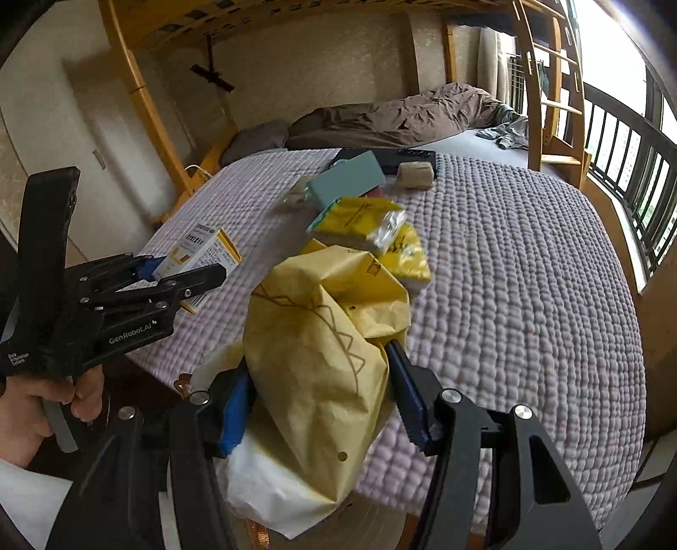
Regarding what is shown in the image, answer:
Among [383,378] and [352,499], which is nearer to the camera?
[383,378]

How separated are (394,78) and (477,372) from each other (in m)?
2.492

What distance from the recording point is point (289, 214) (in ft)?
1.065

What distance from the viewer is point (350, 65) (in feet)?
5.272

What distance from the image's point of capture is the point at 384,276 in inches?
4.46

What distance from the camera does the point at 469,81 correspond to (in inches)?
60.81

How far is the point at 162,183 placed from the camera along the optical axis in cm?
141.6

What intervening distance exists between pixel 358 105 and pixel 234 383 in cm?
209.1

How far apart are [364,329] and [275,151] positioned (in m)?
1.476

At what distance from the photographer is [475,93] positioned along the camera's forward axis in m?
1.323

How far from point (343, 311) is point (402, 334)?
2.8cm

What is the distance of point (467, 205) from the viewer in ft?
0.901

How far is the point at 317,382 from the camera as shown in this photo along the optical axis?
0.084 meters

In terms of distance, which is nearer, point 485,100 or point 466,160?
point 466,160

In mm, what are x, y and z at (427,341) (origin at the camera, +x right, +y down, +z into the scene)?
(75, 44, 187)

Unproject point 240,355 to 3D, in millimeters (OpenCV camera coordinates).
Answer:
(-38, 30, 105)

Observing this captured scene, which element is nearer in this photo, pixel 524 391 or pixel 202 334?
pixel 524 391

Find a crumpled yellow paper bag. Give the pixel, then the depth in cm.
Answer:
(322, 339), 8.8 cm
